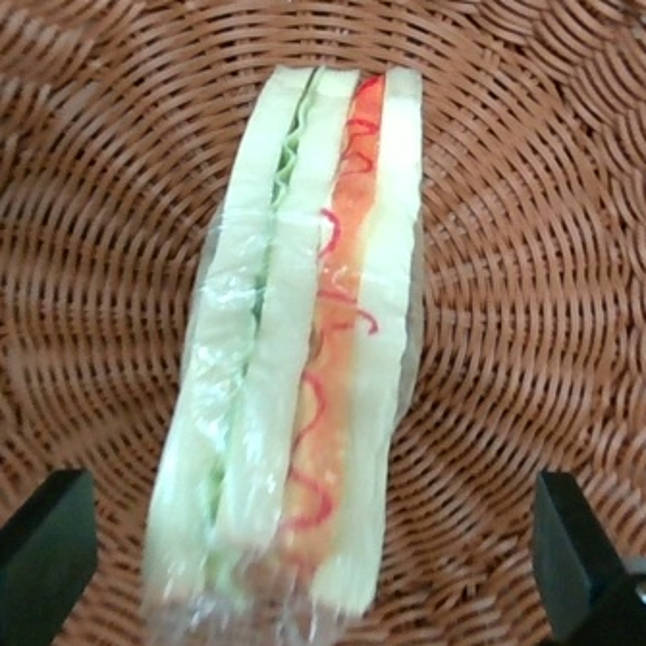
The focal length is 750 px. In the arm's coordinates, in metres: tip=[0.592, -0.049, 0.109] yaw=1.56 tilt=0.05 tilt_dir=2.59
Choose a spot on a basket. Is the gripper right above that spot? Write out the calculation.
Basket: at (621, 157)
Spot straight below the gripper: (320, 482)
Gap right in the image ~ 0.097 m
Gap up in the image ~ 0.069 m
Image right, in the arm's axes = (cos(yaw), sin(yaw)) = (cos(1.56), sin(1.56)) = (0.011, 1.000)
Image up, in the arm's axes = (-sin(yaw), cos(yaw)) = (-1.000, 0.011)
Move = gap right * image right + gap up * image up = 0.097 * (0.011, 1.000) + 0.069 * (-1.000, 0.011) = (-0.068, 0.098) m
Target = tip + move = (0.592, -0.049) + (-0.068, 0.098) = (0.524, 0.049) m
Distance to move = sqrt((-0.068)**2 + 0.098**2) = 0.119 m
Lined up (within 0.02 m)? 0.119 >= 0.02, so no
